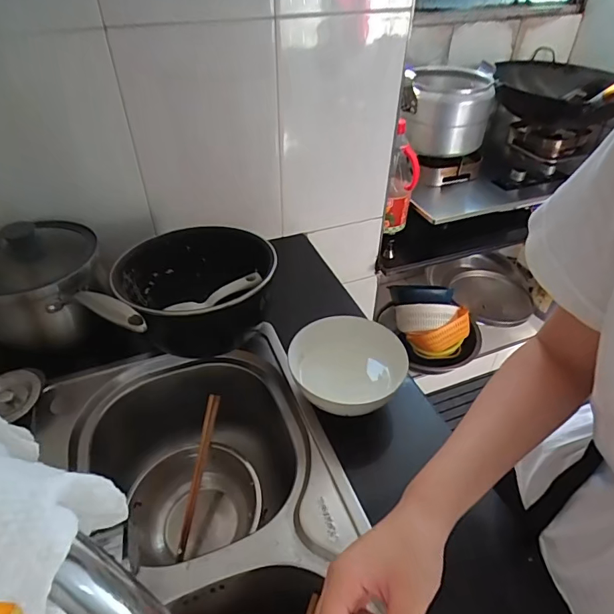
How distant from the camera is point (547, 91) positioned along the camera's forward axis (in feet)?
4.20

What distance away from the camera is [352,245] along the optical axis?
1.03 m

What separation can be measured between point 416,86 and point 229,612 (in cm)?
110.1

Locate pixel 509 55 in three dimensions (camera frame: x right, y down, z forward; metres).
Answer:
(0.638, -0.791, 1.403)

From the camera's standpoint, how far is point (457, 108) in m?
1.10

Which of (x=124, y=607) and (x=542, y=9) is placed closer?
(x=124, y=607)

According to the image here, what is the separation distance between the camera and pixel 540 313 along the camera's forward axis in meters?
1.63

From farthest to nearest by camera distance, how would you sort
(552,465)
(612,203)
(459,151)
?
(459,151) → (552,465) → (612,203)

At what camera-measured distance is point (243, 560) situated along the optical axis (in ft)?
1.59

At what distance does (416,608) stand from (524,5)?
1659 millimetres

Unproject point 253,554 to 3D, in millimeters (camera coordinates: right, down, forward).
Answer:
(-58, 272, 491)

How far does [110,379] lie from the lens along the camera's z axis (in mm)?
635

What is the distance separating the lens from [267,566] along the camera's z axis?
485 millimetres

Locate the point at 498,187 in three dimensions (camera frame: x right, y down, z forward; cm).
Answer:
(51.8, -32.3, 120.7)

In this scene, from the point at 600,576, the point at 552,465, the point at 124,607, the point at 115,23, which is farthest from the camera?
the point at 115,23

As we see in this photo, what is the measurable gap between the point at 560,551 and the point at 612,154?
0.37 m

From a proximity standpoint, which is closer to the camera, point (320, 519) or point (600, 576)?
point (600, 576)

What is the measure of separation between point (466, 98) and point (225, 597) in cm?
113.1

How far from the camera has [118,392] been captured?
0.64 m

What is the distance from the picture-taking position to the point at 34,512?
0.17 meters

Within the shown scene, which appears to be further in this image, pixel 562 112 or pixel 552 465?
pixel 562 112

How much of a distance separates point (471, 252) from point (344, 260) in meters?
0.37

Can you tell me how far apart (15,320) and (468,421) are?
604mm
